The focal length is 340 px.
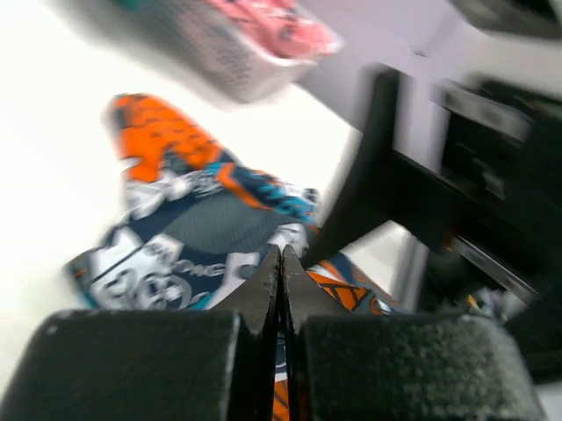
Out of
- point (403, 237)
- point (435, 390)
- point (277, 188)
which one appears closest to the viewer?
point (435, 390)

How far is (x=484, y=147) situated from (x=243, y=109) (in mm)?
439

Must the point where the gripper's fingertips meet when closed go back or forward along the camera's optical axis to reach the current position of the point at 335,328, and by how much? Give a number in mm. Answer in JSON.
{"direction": "back", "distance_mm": 116}

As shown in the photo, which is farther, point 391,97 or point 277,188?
point 277,188

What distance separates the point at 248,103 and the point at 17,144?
321 mm

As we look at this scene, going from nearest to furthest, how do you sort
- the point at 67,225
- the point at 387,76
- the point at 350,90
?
1. the point at 387,76
2. the point at 67,225
3. the point at 350,90

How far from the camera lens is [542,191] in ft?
0.43

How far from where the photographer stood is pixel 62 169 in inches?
13.19

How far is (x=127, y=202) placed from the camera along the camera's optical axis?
1.138 feet

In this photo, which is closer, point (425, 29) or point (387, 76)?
point (387, 76)

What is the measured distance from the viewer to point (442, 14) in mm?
563

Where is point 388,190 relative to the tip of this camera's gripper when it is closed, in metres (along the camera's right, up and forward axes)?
(0.058, 0.027, 0.038)

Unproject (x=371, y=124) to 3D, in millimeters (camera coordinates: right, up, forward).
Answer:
(41, 41, 166)

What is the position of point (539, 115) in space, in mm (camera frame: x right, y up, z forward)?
(93, 34, 125)

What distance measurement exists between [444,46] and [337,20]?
196 mm

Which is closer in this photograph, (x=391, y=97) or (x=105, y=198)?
(x=391, y=97)

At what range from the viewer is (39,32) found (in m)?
0.43

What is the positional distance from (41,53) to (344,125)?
0.48 meters

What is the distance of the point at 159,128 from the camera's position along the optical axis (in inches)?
14.65

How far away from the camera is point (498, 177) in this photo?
5.78 inches

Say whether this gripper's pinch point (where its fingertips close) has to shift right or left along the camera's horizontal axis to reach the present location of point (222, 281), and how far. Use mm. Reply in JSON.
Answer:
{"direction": "left", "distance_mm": 58}

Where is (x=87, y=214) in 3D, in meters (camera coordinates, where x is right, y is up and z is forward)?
(-0.186, -0.006, 0.319)

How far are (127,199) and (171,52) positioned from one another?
1.016ft

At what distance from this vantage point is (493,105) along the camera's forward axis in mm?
140

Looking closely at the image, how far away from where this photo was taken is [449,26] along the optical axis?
568 millimetres

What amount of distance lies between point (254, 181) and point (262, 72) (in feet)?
0.64

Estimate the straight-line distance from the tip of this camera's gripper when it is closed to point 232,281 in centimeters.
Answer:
19.5
